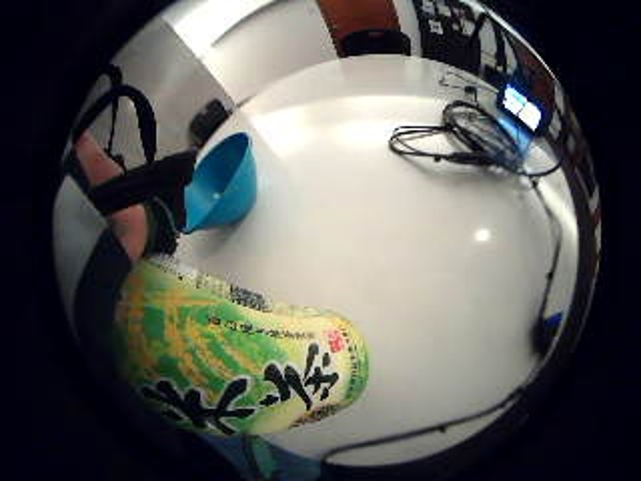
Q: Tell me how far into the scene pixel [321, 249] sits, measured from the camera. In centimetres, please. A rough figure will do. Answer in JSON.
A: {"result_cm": 15}
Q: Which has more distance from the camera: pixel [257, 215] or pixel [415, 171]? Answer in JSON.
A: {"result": "pixel [257, 215]"}
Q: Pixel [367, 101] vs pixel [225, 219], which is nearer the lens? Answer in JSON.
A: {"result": "pixel [225, 219]"}
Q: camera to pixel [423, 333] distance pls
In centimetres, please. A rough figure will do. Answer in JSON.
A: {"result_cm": 10}
